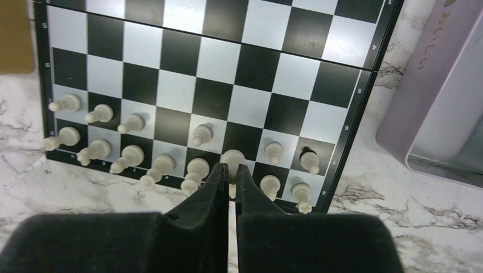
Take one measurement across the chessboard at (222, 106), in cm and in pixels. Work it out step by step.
Physical size ~ 28.4 cm
Opposite edges: (43, 106), (364, 106)
Size in the image = 364 - 43 = 321 px
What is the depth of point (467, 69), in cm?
19.7
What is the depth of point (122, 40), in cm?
19.9
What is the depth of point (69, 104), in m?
0.214
